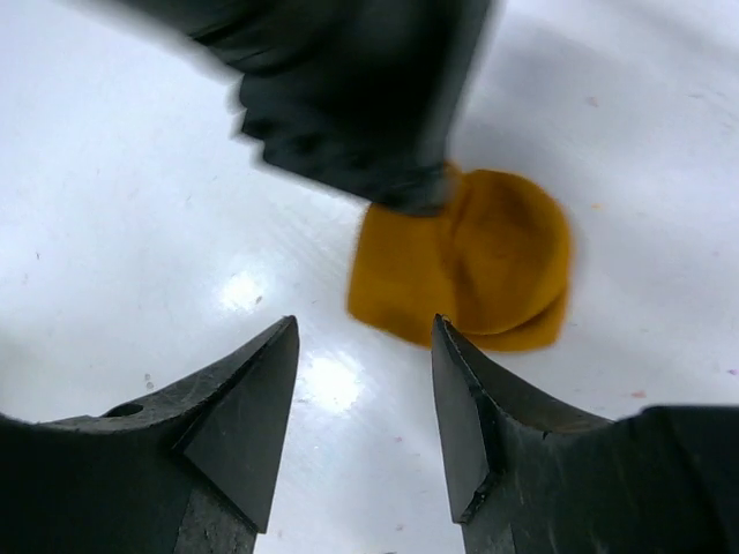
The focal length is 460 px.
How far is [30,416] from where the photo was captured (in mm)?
277

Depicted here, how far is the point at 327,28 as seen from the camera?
94 mm

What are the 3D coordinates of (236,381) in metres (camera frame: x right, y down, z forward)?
(-0.029, 0.022, 0.093)

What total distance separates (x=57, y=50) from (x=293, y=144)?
0.275 meters

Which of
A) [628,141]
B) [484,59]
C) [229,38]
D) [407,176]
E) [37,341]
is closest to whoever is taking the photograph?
[229,38]

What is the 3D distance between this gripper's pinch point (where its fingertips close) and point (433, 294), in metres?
0.067

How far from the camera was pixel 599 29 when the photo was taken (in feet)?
0.780

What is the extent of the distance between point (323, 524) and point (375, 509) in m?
0.029

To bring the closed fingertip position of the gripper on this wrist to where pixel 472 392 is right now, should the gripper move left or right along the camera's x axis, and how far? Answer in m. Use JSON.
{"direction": "right", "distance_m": 0.023}

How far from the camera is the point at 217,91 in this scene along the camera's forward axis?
0.916ft

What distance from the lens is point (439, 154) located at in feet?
0.424

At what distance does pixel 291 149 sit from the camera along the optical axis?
14.9 cm

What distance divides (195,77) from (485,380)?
0.908 feet

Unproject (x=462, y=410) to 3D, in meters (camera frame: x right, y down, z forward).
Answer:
(0.017, 0.027, 0.090)

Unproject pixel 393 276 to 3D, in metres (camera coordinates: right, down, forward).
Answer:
(0.006, 0.001, 0.208)

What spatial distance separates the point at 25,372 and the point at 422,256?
262 mm

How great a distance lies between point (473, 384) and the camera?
0.091 meters

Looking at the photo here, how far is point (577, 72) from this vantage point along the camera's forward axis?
0.237m

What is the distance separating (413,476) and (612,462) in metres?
0.208

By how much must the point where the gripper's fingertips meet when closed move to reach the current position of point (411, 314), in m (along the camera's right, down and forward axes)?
(0.020, 0.000, 0.060)

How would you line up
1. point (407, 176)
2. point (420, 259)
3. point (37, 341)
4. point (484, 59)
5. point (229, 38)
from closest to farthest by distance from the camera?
point (229, 38) < point (407, 176) < point (420, 259) < point (484, 59) < point (37, 341)

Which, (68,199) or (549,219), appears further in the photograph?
(68,199)

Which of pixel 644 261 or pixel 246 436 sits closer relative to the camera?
pixel 246 436

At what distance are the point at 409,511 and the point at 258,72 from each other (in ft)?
0.691

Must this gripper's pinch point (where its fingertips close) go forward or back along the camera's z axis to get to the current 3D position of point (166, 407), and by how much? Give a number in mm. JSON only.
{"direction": "back", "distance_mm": 72}

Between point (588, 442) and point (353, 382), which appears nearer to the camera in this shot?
point (588, 442)

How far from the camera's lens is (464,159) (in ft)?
0.799
